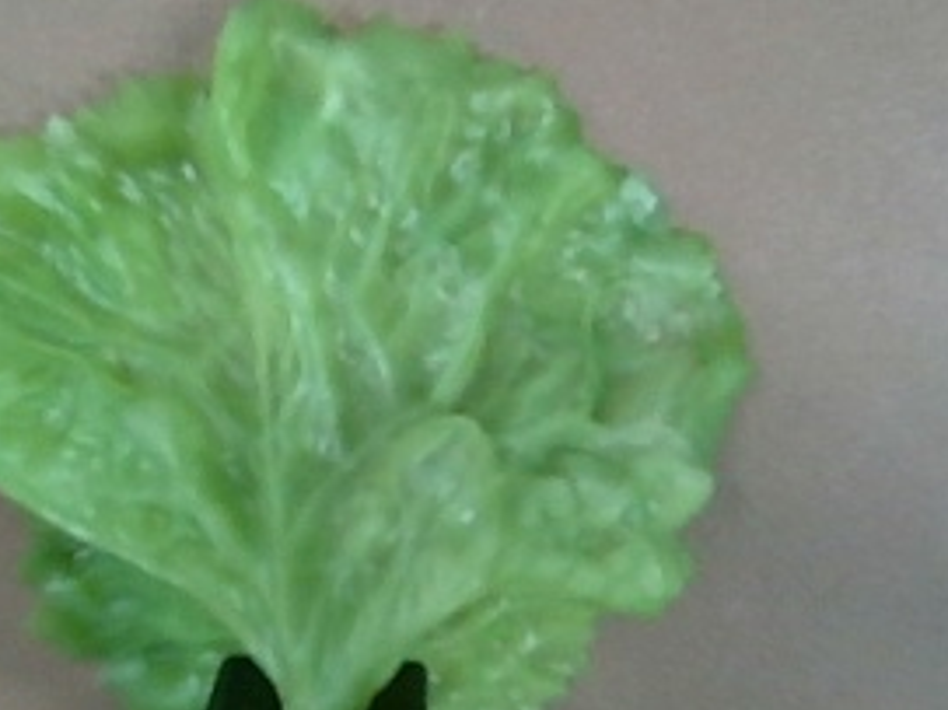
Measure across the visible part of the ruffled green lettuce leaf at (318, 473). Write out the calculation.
True size ≈ 9.1 cm
Opposite edges: (60, 646), (683, 230)
Size in the image = √((683 - 60)² + (646 - 230)²) = 749 px
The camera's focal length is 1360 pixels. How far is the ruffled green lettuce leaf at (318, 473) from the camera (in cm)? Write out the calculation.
Distance from the camera = focal length · true size / size in the image = 1360 · 9.1 / 749 = 16.5 cm
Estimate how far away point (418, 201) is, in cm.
16.0
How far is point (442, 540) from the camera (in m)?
0.156
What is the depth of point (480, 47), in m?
0.168
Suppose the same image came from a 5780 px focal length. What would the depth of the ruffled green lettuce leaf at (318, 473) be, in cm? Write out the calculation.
Distance from the camera = focal length · true size / size in the image = 5780 · 9.1 / 749 = 70.2 cm
